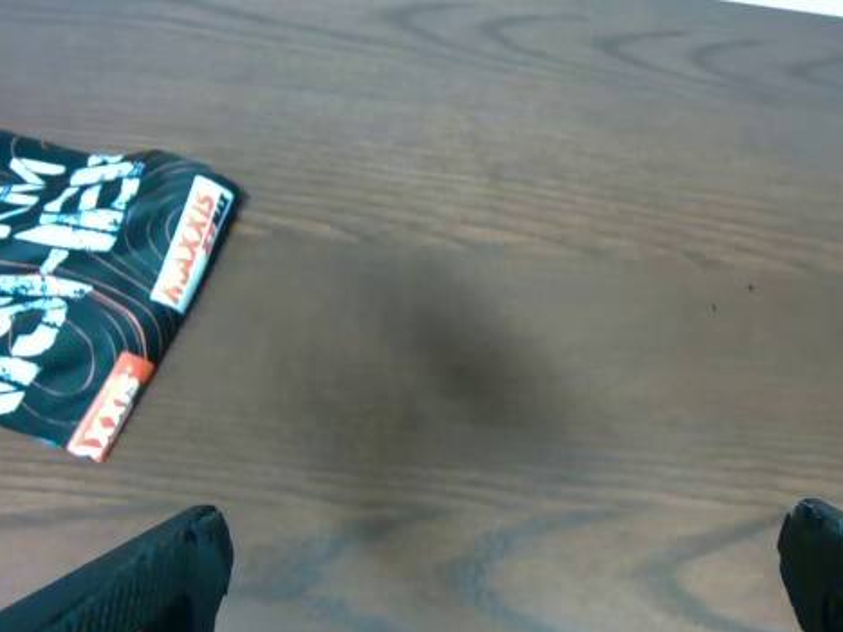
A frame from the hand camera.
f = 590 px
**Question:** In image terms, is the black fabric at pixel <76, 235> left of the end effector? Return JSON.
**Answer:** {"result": true}

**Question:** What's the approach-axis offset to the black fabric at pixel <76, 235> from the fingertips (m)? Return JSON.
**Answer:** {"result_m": 0.255}

